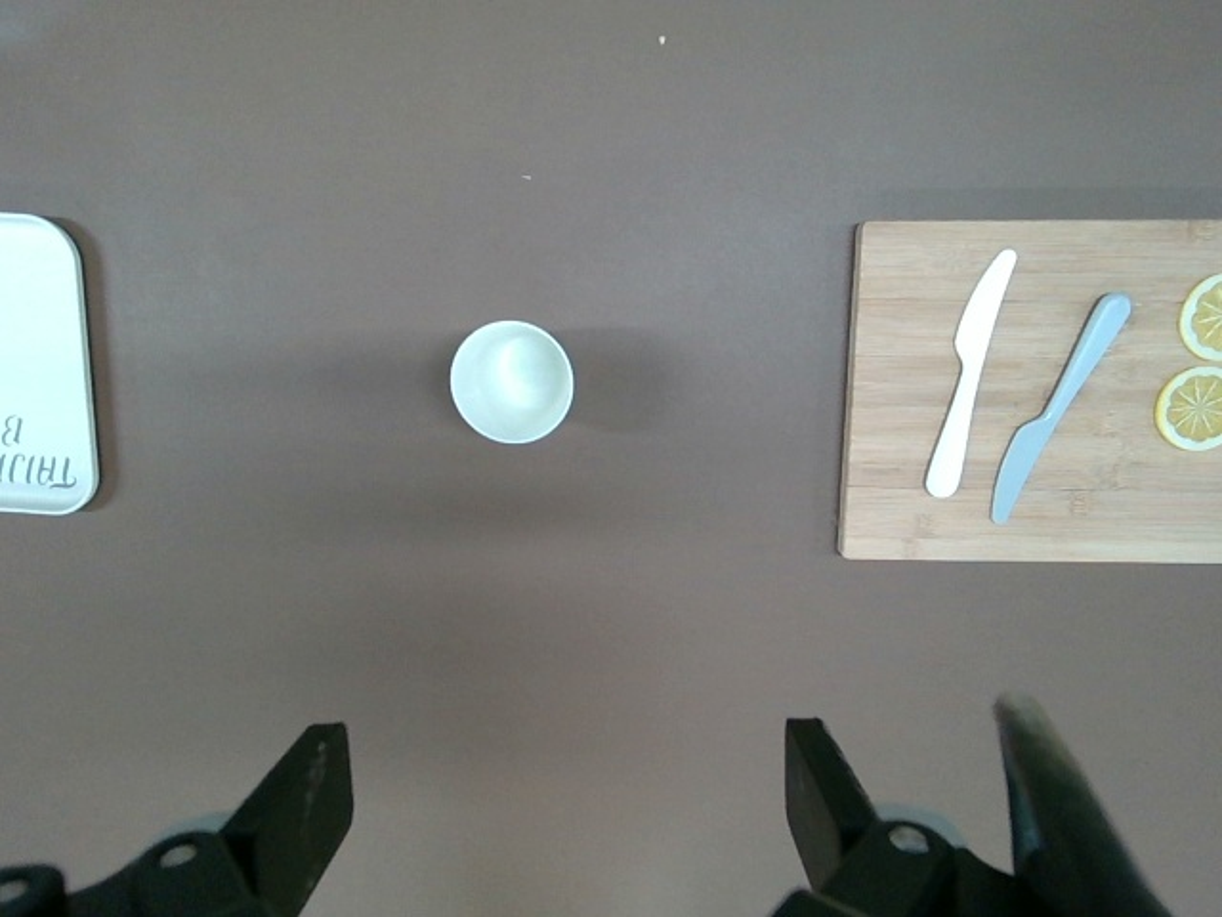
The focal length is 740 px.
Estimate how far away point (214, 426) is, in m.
0.553
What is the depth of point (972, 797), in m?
0.586
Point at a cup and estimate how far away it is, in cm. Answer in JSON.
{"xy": [510, 373], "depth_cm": 53.5}
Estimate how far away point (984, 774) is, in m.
0.582
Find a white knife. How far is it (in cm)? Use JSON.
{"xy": [974, 335], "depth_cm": 50.3}
